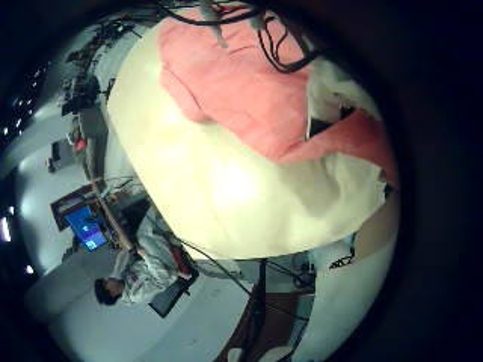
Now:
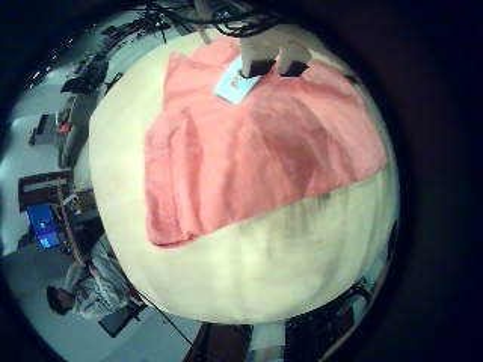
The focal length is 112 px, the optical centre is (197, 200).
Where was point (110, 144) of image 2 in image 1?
[135, 106]
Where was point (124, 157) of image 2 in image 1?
[150, 106]
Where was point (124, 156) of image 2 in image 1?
[149, 105]
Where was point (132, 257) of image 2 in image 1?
[172, 194]
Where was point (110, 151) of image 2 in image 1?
[136, 111]
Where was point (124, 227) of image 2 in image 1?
[161, 164]
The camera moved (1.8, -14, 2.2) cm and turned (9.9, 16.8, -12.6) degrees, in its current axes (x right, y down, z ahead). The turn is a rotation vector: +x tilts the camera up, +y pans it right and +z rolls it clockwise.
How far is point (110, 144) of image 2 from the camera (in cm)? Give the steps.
In image 1: (135, 106)
Lens distortion: too large to triangulate
Depth ≈ 21.2 cm
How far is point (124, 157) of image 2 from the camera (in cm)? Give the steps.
In image 1: (150, 106)
Lens distortion: too large to triangulate
Depth ≈ 19.8 cm
